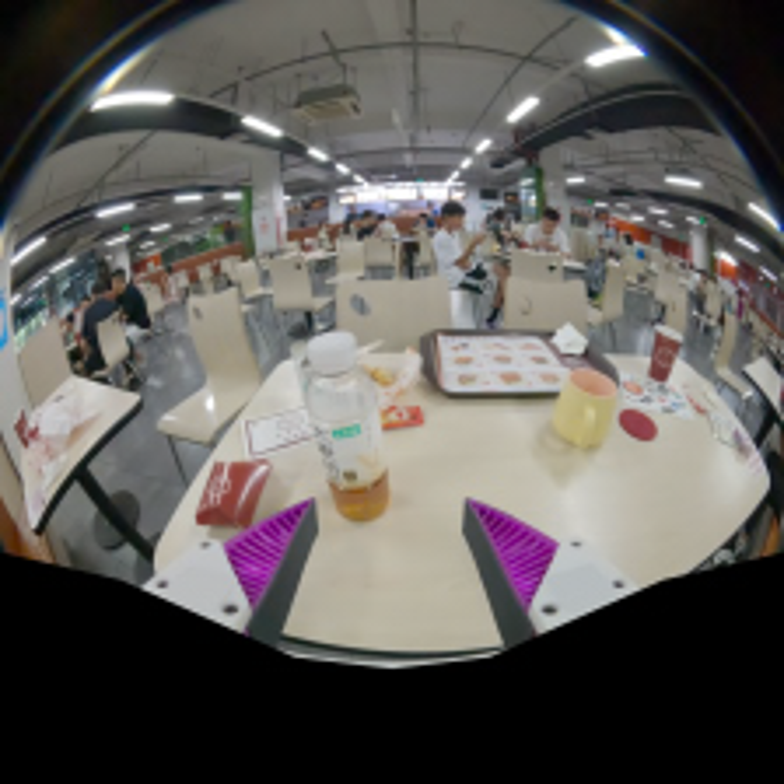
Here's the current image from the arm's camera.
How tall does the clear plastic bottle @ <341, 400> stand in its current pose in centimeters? 20.5
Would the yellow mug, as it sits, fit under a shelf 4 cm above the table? no
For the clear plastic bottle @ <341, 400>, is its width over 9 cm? no
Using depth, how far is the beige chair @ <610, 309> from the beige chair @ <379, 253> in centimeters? 284.3
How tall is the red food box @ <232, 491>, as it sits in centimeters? 5.0
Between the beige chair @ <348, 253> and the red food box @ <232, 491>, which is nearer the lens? red food box
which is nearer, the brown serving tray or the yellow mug yellow mug
